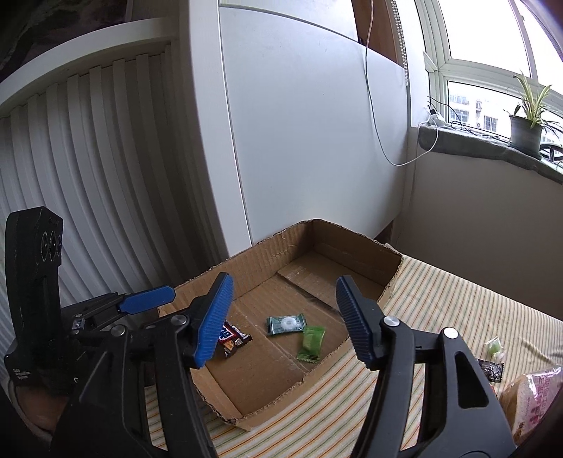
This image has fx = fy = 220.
Operator: Tell me how far into the scene the striped cloth at [439, 302] sits, measured from the camera. (Unit: centimetres) Roughly is fine.
Robot: 22 centimetres
Operator: What's the z-distance of point [448, 137] from the camera? (Unit: centimetres) Roughly is fine.
Robot: 48 centimetres
Operator: What depth does the camera see the open cardboard box at [359, 246] at? (Unit: centimetres) Roughly is fine.
Robot: 28 centimetres
Operator: What is the direct line distance between the open cardboard box at [359, 246] and the striped cloth at [439, 302]? (Unit: centimetres) Roughly is fine.
Robot: 15 centimetres
Operator: Estimate the extra distance from the camera to point [375, 226] compared with the light green packet at [311, 342]. (Unit: centimetres) Roughly is fine.
Robot: 38 centimetres
Operator: What distance separates the dark green candy at [285, 323] from the camera? (Unit: centimetres) Roughly is fine.
Robot: 23 centimetres
Operator: Can you measure the chocolate bar at [232, 339] to the dark green candy at [285, 323]? (Unit: centimetres) Roughly is fine.
Robot: 7 centimetres
